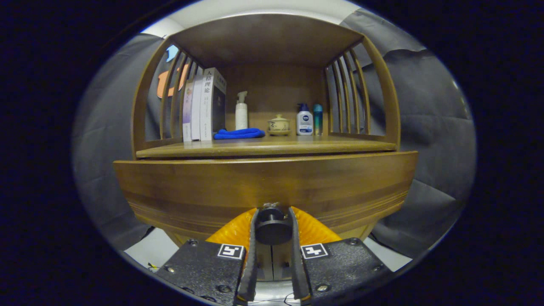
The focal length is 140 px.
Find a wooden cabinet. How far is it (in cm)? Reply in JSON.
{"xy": [272, 106], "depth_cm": 49.9}
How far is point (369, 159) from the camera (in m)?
0.16
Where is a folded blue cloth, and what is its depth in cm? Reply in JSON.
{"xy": [239, 134], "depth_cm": 37.6}
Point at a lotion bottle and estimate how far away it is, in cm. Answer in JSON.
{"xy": [304, 120], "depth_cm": 48.2}
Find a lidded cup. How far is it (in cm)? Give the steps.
Position in the image: (279, 125)
Edge pixels: (268, 125), (290, 125)
Span in pixels = 290 − 268 = 22 px
True span ≈ 7.3 cm
Distance = focal length × true span / span in pixels = 140 × 7.3 / 22 = 46.5 cm
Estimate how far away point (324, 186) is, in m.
0.16
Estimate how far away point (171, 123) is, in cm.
28.9
